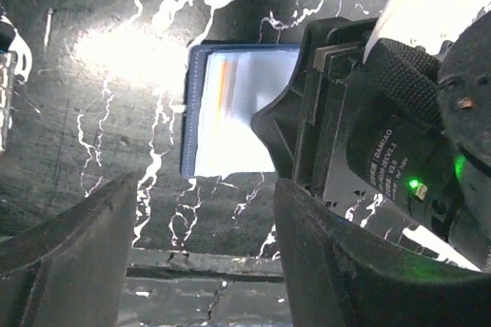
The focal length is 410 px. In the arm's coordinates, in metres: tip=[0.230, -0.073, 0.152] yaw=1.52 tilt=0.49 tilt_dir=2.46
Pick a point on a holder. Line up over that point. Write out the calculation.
Holder: at (227, 118)
Going straight down, the gripper lands at: (142, 69)
Error right in the image ~ 0.057 m
Error up in the image ~ -0.039 m
Image right, in the arm's axes = (cos(yaw), sin(yaw)) = (cos(1.52), sin(1.52)) = (0.051, 0.999)
Image up, in the arm's axes = (-sin(yaw), cos(yaw)) = (-0.999, 0.051)
Move = error right * image right + error up * image up = 0.057 * (0.051, 0.999) + (-0.039) * (-0.999, 0.051) = (0.042, 0.055) m
New position = tip + move = (0.230, -0.073) + (0.042, 0.055) = (0.272, -0.018) m
Distance to move = sqrt(0.042**2 + 0.055**2) = 0.069 m
Lined up already (within 0.02 m)? 0.069 >= 0.02, so no
